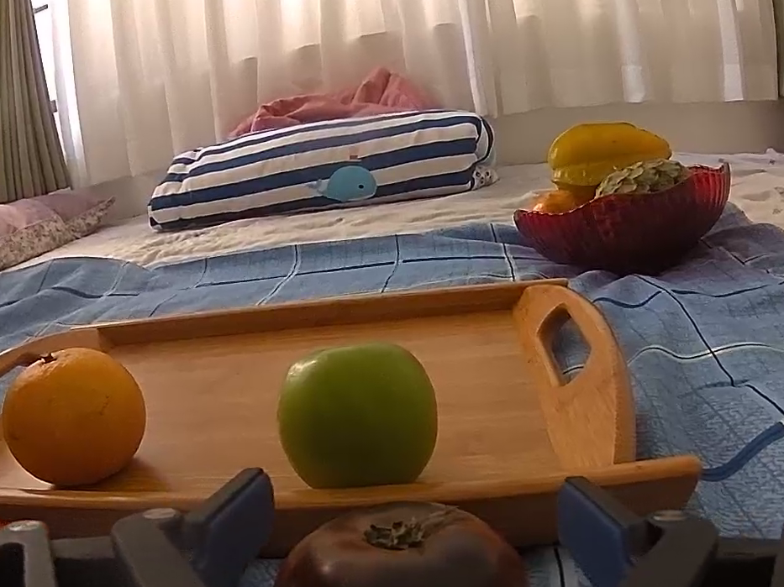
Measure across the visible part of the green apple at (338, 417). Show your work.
Real span: about 5.5 cm
Opposite edges: (278, 422), (437, 409)
Span in pixels = sqrt((437 - 278)^2 + (422 - 409)^2) = 160 px
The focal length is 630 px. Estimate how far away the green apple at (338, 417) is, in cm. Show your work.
Depth = focal length * real span / span in pixels = 630 * 5.5 / 160 = 21.7 cm
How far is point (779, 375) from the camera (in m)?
0.250
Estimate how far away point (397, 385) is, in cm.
20.6
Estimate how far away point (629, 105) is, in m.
1.570
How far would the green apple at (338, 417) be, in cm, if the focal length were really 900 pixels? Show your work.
Depth = focal length * real span / span in pixels = 900 * 5.5 / 160 = 30.9 cm
